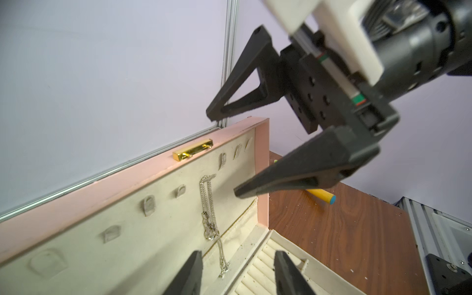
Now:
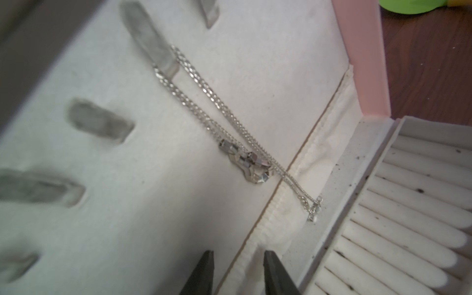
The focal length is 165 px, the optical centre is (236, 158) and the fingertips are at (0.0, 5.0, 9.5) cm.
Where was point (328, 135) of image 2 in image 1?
[241, 226]
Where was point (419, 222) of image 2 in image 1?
[269, 284]
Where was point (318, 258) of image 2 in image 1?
out of view
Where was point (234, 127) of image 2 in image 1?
[210, 207]
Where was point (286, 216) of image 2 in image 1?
[211, 265]
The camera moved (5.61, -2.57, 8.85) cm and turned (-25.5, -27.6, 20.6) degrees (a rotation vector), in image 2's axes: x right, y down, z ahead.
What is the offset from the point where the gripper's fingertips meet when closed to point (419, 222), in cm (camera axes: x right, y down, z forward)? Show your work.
In image 1: (269, 284)
Lens distortion: small, but non-square pixels can throw off triangulation
Depth: about 11.3 cm
Right of the camera: about 12.6 cm
Down from the camera: about 4.1 cm
From the fingertips = (right, down, depth) - fingertips = (12.6, 4.1, 11.3) - (0.0, 5.0, 9.5) = (12.6, -0.9, 1.8) cm
If I closed now, would that point be between the fingertips? no
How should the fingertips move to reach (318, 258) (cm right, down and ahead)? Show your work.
In image 1: out of view, so can't triangulate
Depth: about 12.7 cm
Right of the camera: about 6.3 cm
Down from the camera: about 7.2 cm
From the fingertips = (right, down, depth) - fingertips = (6.3, 7.2, 12.7) - (0.0, 5.0, 9.5) = (6.3, 2.2, 3.2) cm
If I closed now, would that point be between the fingertips? no
